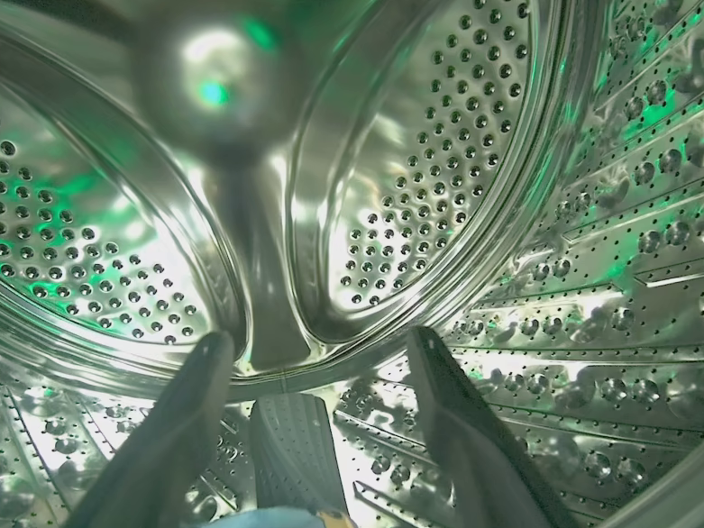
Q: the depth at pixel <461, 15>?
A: The camera is 30.4 cm from pixel <461, 15>.
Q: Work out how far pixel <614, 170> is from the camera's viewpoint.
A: Close to 31.3 cm.
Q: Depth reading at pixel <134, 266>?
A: Somewhere near 36.0 cm.
